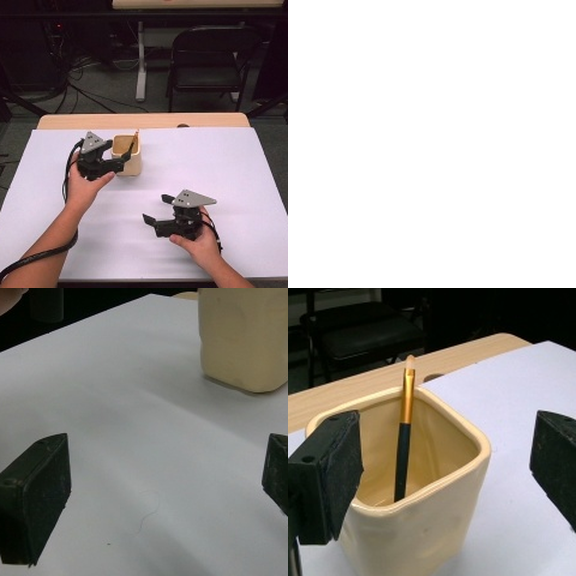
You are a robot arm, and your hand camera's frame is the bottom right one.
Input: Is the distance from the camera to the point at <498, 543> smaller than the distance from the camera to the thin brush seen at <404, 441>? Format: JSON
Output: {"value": false}
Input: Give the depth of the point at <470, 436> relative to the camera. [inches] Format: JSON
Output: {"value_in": 6.3}
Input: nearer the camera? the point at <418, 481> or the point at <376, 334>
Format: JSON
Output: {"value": "point at <418, 481>"}
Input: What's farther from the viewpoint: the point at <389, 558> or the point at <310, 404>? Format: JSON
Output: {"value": "point at <310, 404>"}
